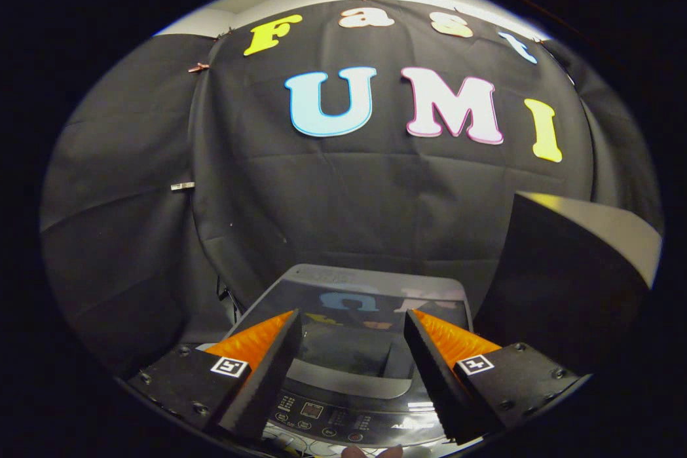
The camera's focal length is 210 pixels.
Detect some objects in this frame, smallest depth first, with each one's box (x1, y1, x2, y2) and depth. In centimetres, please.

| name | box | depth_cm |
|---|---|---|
| colorful cutout letter | [401, 67, 504, 145] | 50.9 |
| colorful cutout letter | [285, 67, 377, 137] | 62.6 |
| black panel | [189, 0, 593, 305] | 73.7 |

